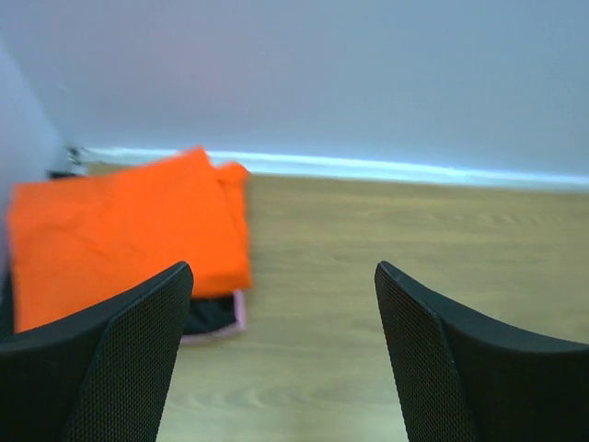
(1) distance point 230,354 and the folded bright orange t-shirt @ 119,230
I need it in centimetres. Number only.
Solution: 18.0
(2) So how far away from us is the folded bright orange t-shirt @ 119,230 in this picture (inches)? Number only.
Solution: 15.1
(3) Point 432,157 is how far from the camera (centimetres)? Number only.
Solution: 57.9
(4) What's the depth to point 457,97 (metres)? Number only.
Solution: 0.482
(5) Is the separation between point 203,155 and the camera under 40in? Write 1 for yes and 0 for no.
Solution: 1
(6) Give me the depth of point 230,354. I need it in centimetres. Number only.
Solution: 39.8
